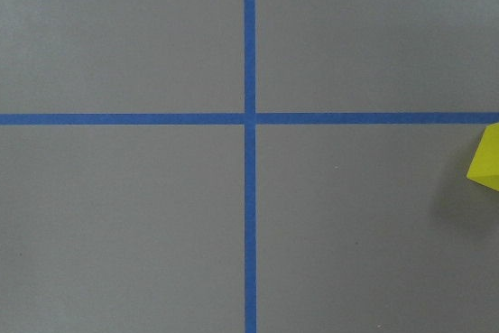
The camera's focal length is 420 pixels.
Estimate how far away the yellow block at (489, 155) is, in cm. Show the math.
True size ≈ 5.3 cm
Edge pixels: (489, 124), (489, 188)
Apparent size = 188 - 124 = 64 px
Depth = focal length × true size / apparent size = 420 × 5.3 / 64 = 34.8 cm
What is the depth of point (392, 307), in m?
0.359
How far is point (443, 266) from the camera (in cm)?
35.8
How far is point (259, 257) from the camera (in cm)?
36.7
